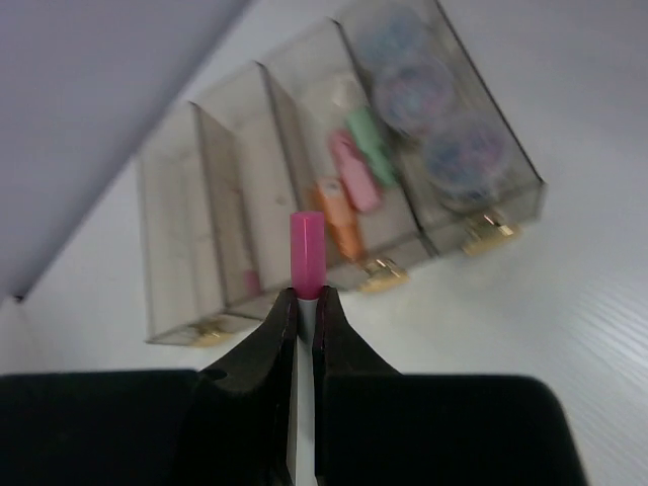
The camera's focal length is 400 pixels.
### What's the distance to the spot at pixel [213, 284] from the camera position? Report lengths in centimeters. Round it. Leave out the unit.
39

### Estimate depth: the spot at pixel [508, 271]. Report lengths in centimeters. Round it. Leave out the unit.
29

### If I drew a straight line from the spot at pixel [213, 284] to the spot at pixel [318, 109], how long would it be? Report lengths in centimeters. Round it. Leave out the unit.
20

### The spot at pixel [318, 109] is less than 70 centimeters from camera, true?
Yes.

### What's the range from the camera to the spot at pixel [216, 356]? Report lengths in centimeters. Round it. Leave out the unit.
36

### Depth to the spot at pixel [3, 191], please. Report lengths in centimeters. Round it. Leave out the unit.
45

